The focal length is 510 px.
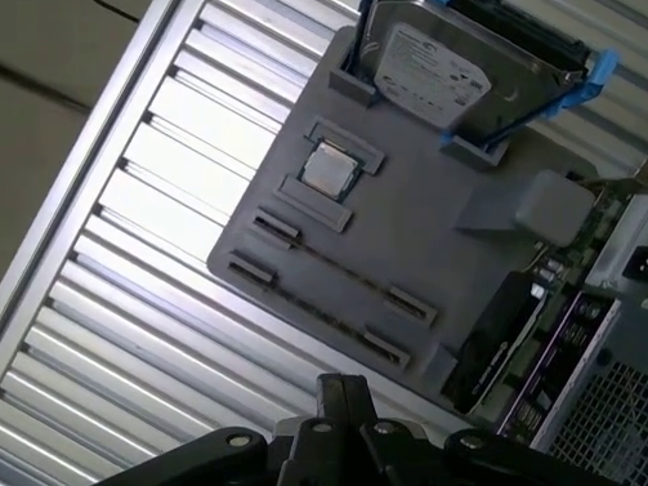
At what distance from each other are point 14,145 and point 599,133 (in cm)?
119.8

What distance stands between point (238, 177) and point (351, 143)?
8.6 centimetres

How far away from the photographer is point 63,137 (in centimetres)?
113.4

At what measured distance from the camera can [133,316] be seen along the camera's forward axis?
0.378 metres

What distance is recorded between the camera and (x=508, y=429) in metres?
0.364

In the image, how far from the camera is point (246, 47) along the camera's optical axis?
37.1 cm

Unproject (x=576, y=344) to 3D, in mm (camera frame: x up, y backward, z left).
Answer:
(-67, -342, -167)

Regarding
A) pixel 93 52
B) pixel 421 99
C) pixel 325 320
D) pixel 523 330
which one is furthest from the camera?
pixel 93 52

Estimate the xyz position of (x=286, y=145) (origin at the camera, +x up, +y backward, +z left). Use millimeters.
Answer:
(71, -367, 27)

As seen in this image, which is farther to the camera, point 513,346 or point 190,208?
point 190,208

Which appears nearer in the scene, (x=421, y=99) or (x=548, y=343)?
(x=421, y=99)

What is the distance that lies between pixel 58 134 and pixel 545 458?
1.255m

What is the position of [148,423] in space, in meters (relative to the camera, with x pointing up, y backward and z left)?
(-0.136, -0.380, 0.132)

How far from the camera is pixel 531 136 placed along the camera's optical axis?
37.0 centimetres

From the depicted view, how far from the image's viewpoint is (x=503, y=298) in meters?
0.332

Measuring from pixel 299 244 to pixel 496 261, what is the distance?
0.143 m

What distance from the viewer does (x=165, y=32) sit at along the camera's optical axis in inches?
14.75

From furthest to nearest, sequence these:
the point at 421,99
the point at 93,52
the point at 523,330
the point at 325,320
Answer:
the point at 93,52
the point at 325,320
the point at 421,99
the point at 523,330

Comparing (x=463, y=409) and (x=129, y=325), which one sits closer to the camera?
(x=463, y=409)

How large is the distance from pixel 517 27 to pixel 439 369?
234 millimetres

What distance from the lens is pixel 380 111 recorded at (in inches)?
14.42

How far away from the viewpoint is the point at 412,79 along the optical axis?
30.2cm

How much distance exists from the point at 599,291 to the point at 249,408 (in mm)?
261
